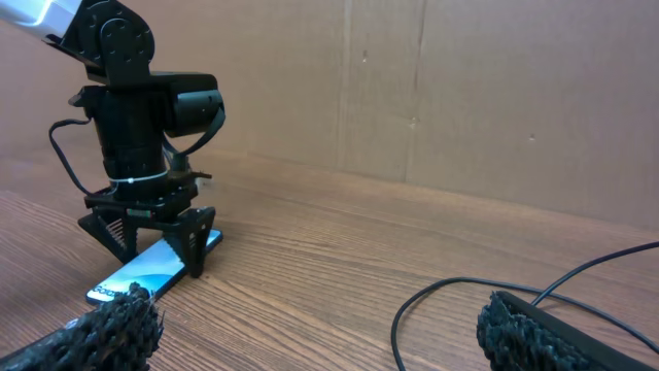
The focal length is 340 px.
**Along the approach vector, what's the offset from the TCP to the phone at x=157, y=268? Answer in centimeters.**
about 24.2 centimeters

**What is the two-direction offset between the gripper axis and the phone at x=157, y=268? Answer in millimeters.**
left: 202 millimeters; down: 182 millimeters

